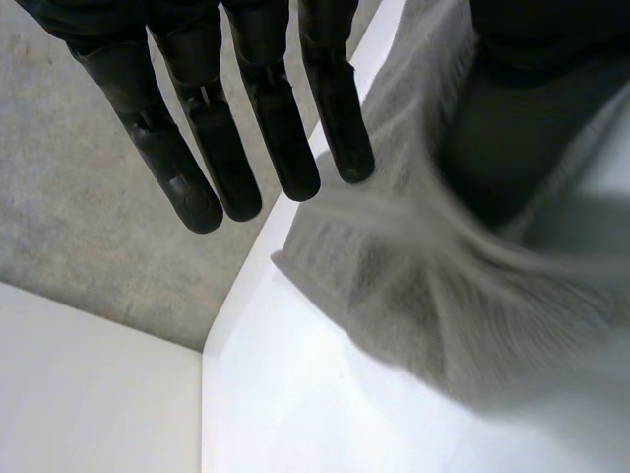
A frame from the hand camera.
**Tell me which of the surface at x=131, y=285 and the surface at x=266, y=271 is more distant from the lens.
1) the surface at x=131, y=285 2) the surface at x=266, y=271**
1)

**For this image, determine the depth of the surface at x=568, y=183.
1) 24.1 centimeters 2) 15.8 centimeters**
2)

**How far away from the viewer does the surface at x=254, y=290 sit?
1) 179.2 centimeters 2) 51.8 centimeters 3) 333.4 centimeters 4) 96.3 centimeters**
2)

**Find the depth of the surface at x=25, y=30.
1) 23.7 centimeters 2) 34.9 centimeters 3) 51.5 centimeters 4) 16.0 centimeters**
3)

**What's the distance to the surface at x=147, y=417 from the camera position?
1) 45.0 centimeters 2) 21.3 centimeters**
1)

